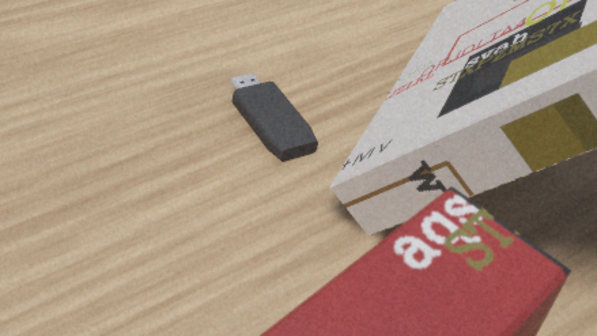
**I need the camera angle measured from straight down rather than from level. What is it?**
48 degrees

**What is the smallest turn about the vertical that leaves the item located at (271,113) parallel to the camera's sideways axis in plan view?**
59 degrees

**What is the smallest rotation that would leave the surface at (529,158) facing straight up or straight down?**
90 degrees

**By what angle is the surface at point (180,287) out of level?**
0 degrees

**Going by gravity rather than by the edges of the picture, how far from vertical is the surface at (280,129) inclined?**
89 degrees

